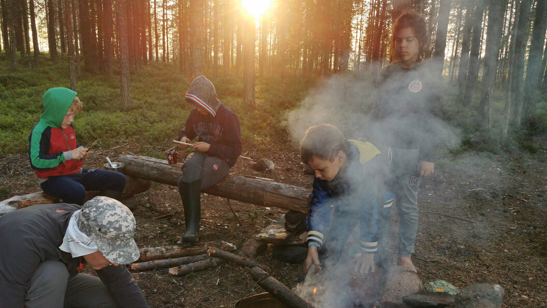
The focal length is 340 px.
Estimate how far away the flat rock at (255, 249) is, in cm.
419.1
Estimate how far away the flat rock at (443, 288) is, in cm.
337.9
